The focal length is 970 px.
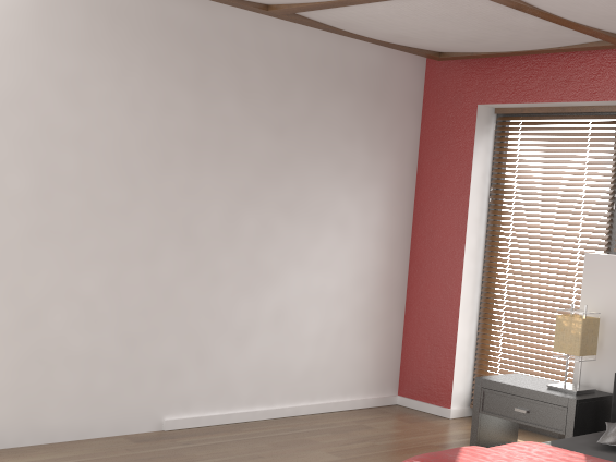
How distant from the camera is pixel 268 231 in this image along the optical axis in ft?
19.4

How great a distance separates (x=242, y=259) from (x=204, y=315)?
41 cm

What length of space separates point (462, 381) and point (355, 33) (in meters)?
2.43

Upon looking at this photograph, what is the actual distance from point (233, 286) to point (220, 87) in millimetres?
1156

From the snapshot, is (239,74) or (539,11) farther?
(239,74)

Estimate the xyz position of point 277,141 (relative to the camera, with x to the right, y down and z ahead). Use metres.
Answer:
(-0.18, -0.54, 5.92)

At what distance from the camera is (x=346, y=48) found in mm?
6227

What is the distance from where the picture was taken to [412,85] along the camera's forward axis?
6.64 metres

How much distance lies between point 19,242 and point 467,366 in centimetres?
305

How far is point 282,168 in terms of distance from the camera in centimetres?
596

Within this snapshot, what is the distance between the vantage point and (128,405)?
5.38 m

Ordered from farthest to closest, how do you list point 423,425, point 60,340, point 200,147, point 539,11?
point 423,425
point 200,147
point 60,340
point 539,11

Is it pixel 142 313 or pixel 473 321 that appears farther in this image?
pixel 473 321

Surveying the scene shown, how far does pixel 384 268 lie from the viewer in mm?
6591

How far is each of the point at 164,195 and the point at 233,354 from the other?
1.06 meters

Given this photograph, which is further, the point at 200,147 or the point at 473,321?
the point at 473,321

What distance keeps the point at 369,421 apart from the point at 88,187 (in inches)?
90.9

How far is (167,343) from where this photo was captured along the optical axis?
5513mm

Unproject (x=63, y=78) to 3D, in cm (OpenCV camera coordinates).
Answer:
(-122, -76, 502)

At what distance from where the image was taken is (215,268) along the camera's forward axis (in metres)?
5.69

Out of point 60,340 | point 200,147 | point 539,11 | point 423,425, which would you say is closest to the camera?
point 539,11

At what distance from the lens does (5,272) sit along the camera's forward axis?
4893 mm

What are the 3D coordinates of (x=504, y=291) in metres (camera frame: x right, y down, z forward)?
(1.30, 0.40, 6.32)
